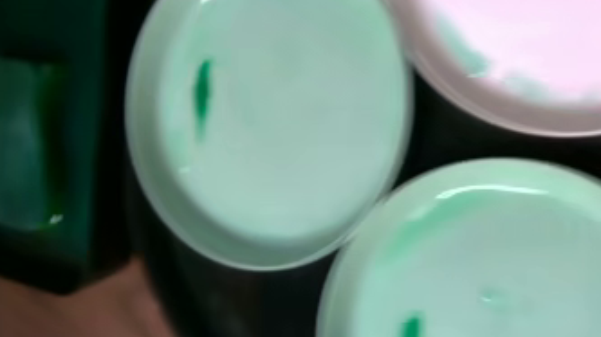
1. the depth at the surface at x=201, y=136?
38.2 cm
2. Does the surface at x=257, y=294 sit beyond the 20 cm mark from the camera? (Y/N)
Y
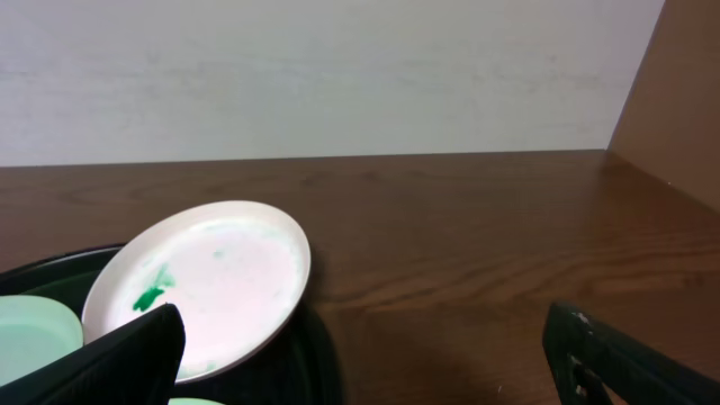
3. the depth at the surface at x=577, y=51?
53.5 cm
4. Does the surface at x=285, y=206 sit beyond the 100 cm mark from the camera? (Y/N)
N
